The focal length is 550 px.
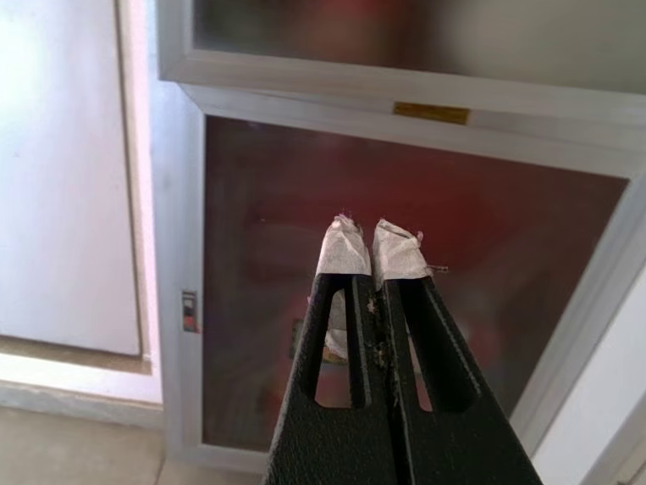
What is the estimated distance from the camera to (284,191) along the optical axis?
747mm

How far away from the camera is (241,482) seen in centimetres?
125.6

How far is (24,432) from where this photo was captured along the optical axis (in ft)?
4.24

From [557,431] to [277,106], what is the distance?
2.457ft

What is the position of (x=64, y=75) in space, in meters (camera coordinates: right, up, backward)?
(-0.430, 0.278, -0.910)

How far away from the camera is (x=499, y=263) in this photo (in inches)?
31.05

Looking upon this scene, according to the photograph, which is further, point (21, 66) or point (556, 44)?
point (21, 66)

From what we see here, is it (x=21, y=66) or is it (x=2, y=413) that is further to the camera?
(x=2, y=413)

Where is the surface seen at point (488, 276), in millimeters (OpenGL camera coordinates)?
(245, -51, -804)

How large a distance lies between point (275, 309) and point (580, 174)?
0.48 metres

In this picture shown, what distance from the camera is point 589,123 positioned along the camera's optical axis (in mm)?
659

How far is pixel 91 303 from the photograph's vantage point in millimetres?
1188

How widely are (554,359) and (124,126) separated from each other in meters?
0.83

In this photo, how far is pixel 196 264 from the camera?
0.82 m

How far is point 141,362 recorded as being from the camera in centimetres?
126.8

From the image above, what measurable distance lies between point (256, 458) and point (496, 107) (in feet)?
2.67

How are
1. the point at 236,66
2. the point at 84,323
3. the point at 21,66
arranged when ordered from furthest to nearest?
the point at 84,323, the point at 21,66, the point at 236,66

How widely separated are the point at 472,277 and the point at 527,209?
0.13 metres

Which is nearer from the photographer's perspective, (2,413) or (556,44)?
(556,44)

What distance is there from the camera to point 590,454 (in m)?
0.85

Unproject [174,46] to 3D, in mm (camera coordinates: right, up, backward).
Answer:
(-148, 196, -549)

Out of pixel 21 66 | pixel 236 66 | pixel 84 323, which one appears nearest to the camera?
pixel 236 66

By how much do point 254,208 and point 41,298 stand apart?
699 millimetres
